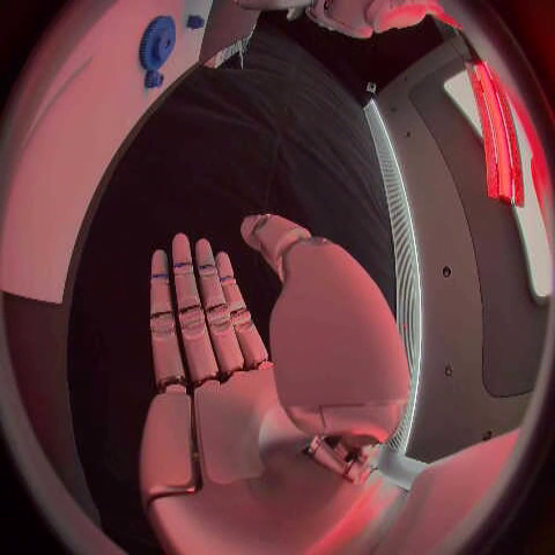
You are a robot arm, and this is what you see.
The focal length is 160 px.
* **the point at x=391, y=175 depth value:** 123 cm
